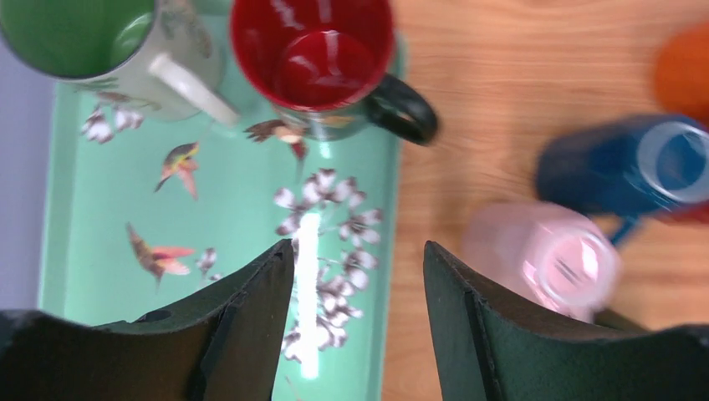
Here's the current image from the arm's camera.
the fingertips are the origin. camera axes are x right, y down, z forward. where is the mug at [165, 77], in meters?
-0.130, -0.103, 0.092
